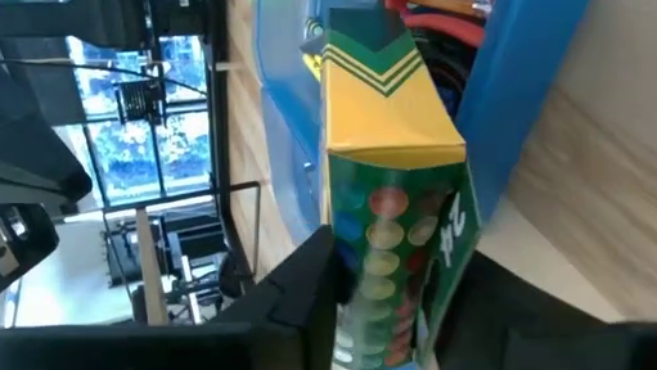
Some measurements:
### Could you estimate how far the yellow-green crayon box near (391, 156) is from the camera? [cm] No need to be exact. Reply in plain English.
The yellow-green crayon box near (391, 156) appears at a camera distance of 8 centimetres.

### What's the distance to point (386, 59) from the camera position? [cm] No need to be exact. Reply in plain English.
From where the picture was taken, point (386, 59) is about 10 centimetres away.

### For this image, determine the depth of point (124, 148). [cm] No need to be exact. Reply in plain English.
In camera coordinates, point (124, 148) has a depth of 430 centimetres.

